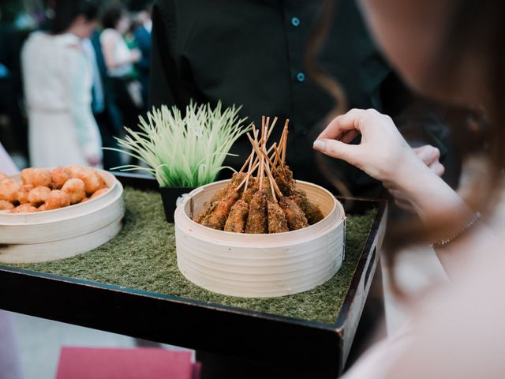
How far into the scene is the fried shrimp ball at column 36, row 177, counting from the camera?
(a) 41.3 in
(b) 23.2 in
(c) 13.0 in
a
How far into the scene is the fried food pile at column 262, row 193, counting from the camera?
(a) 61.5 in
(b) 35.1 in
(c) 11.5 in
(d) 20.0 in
b
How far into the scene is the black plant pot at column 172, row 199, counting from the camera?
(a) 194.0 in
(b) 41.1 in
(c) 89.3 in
b
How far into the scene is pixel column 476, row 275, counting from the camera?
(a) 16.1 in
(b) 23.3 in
b
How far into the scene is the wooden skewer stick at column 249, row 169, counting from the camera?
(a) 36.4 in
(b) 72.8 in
a
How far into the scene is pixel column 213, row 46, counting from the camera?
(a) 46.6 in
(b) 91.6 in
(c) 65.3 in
a
